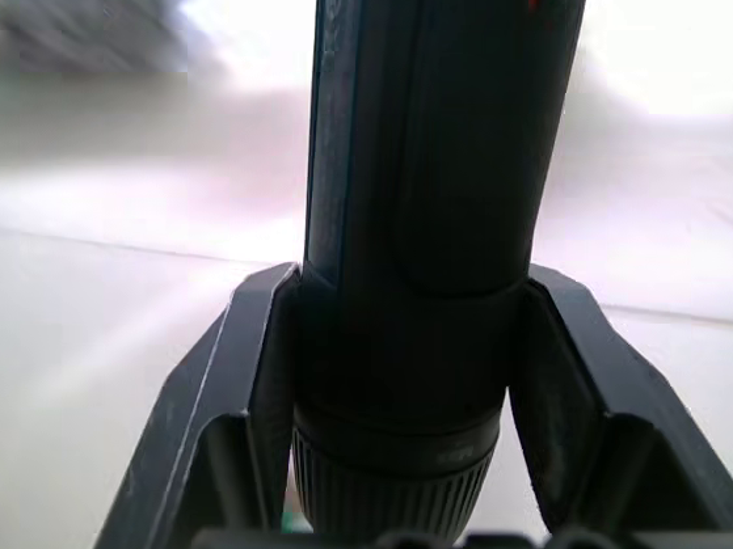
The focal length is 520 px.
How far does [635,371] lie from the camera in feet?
0.21

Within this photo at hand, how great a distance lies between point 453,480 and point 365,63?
0.06m

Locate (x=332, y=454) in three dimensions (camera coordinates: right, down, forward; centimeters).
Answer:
(-0.5, 2.9, 8.3)

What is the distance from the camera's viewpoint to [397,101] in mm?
61

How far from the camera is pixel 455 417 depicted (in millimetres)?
78

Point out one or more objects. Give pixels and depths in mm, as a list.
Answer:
- screwdriver (428, 157): 63 mm

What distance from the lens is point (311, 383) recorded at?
0.270ft

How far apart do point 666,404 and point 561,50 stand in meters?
0.04

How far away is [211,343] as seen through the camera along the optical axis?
0.221 feet

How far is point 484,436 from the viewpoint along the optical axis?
0.08 m

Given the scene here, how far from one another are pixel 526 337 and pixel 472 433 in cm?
1.7

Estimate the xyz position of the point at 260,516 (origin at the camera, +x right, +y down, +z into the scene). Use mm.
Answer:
(-13, 30, 64)

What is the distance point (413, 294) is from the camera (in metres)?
0.07

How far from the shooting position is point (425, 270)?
0.07m
